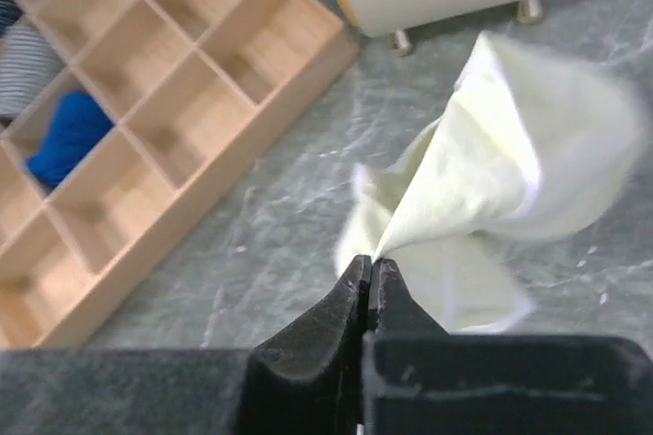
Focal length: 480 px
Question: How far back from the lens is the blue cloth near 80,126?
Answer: about 50.1 cm

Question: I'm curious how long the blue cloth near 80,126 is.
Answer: about 9.3 cm

